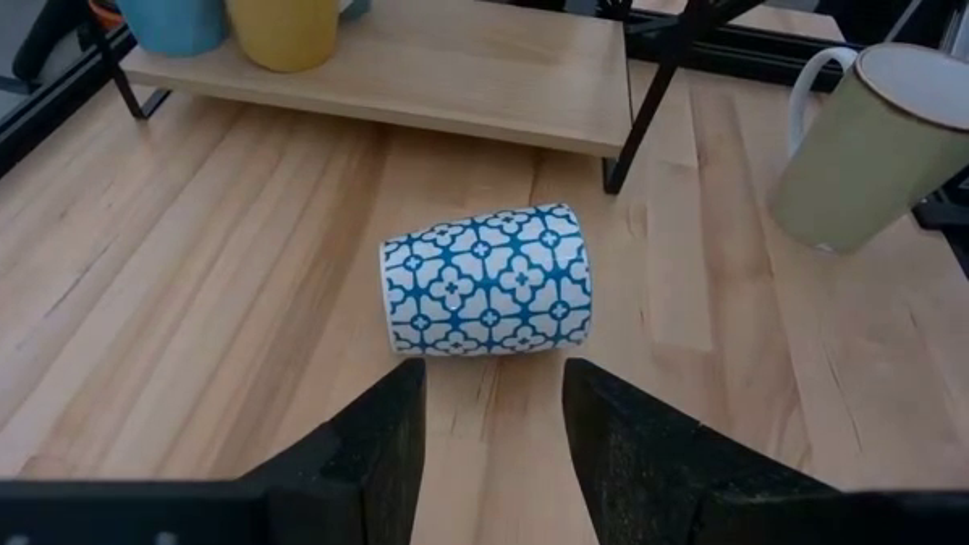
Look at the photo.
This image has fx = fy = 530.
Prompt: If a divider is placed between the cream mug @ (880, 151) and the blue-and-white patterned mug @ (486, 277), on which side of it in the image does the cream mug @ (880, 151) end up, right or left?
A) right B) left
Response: A

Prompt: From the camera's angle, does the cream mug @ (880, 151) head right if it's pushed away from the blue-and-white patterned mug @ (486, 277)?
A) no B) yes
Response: B

